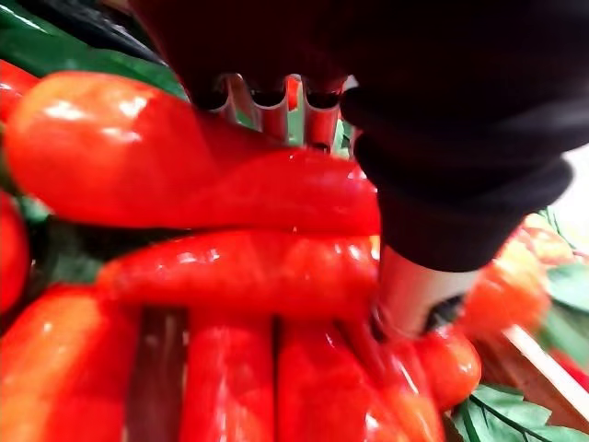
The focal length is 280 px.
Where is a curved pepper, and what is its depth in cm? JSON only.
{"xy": [295, 275], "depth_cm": 9.8}
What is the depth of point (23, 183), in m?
0.09
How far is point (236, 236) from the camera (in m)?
0.10
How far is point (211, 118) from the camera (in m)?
0.10
